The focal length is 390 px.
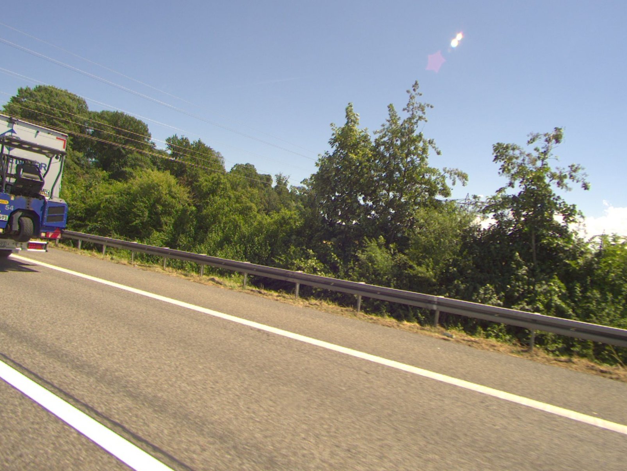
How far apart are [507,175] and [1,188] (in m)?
12.6

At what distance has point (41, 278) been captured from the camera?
29.5 ft

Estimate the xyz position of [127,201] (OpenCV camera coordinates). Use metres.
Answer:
(-9.93, -1.75, 20.97)

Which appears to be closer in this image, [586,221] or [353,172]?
[586,221]

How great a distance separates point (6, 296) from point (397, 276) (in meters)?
9.28

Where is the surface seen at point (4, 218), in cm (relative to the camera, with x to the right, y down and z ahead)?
(-620, -33, 789)

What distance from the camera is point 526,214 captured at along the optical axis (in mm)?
11711

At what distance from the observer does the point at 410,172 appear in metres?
13.5

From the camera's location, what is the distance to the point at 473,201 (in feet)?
36.4

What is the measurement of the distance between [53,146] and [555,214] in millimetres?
12598

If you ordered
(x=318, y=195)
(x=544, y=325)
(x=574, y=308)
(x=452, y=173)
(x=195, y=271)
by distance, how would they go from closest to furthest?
1. (x=544, y=325)
2. (x=574, y=308)
3. (x=452, y=173)
4. (x=318, y=195)
5. (x=195, y=271)

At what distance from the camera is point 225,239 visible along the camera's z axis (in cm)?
1692

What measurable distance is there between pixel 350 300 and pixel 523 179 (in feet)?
19.6

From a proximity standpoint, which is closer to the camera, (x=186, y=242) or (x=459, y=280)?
(x=459, y=280)

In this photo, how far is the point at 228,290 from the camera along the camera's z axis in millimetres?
11222

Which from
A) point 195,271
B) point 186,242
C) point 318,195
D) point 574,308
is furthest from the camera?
point 186,242

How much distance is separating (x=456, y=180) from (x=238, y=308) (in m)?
9.07

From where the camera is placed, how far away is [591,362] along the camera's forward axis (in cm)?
731

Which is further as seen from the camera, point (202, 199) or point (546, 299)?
point (202, 199)

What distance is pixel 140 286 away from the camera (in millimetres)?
9738

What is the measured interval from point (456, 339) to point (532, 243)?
14.3 feet

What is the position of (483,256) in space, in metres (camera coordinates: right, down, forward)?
(4.77, 0.58, 10.75)

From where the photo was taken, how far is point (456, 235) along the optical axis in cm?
1209
